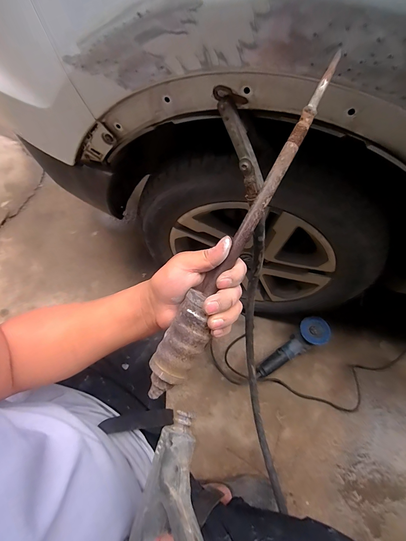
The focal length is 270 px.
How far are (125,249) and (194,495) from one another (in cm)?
97.5

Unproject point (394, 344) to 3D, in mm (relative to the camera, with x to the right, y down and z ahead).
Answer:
(799, 307, 1140)

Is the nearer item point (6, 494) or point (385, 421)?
point (6, 494)

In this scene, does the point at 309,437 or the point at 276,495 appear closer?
the point at 276,495

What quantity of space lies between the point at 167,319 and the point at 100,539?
217 millimetres

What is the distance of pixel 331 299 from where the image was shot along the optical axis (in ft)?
2.850

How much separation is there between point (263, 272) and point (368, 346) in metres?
0.594

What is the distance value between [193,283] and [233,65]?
11.52 inches

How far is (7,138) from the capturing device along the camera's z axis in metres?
1.573

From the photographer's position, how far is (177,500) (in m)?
0.252

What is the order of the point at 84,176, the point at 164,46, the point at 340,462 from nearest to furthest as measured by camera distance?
the point at 164,46, the point at 84,176, the point at 340,462

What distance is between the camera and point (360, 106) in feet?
1.202

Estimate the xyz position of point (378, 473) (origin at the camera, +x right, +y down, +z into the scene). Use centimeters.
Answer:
(59.4, 68.7, 92.4)

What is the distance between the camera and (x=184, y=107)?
0.448 metres

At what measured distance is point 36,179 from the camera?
143.8cm

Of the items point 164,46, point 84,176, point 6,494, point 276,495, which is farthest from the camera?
point 276,495

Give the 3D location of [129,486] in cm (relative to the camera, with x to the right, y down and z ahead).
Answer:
(-9.2, 27.0, 34.2)

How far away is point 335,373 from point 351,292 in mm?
404

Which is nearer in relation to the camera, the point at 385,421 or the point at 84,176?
the point at 84,176

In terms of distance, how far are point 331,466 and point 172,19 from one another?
123.9 cm

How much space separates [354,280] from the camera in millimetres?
746

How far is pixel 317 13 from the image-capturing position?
29.1 cm

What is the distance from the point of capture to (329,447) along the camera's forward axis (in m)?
0.957
